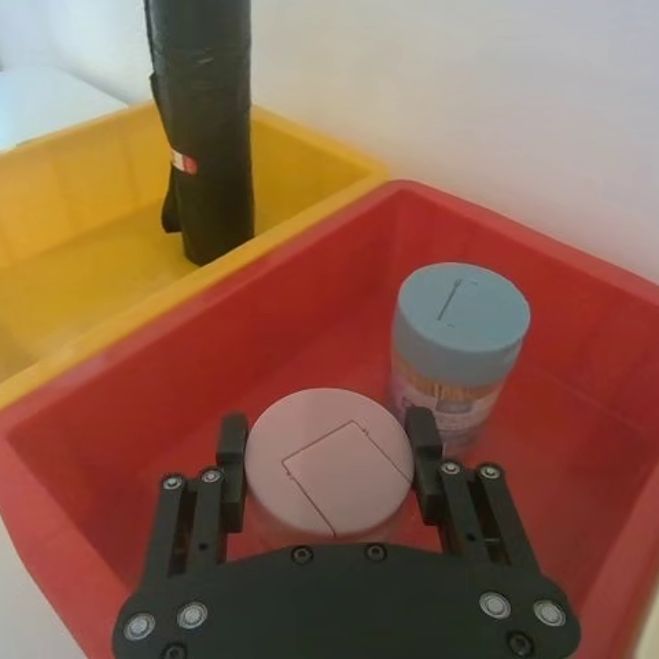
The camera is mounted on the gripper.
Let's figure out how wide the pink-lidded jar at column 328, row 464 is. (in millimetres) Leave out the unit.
49
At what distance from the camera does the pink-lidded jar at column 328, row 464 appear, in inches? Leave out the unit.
6.1
